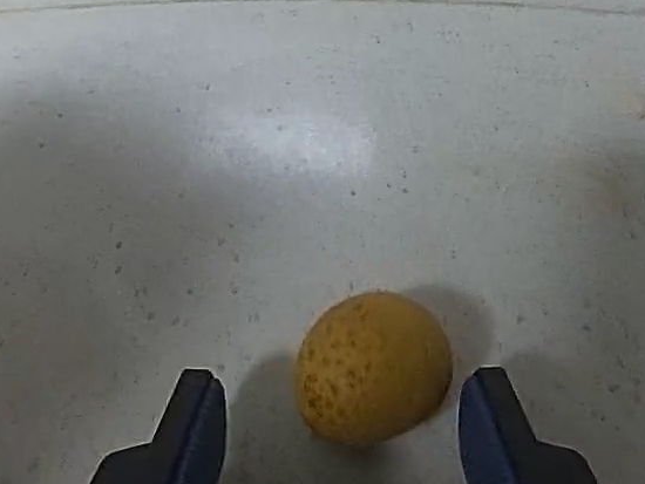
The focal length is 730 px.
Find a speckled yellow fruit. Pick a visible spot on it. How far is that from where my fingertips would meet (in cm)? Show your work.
Where the fingertips would meet: pixel (346, 392), depth ≈ 12.9 cm
Speckled yellow fruit: pixel (373, 367), depth ≈ 11.4 cm
Forward = object depth - fingertip depth = 11.4 - 12.9 = -1.5 cm
Right of the fingertips ≈ 0.4 cm
Down from the fingertips ≈ -0.9 cm
Distance = √(forward² + right² + down²) = √((-1.5)² + 0.4² + (-0.9)²) = 1.8 cm
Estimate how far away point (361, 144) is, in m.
0.174
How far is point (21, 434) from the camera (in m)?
0.136
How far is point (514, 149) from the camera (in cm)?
16.9
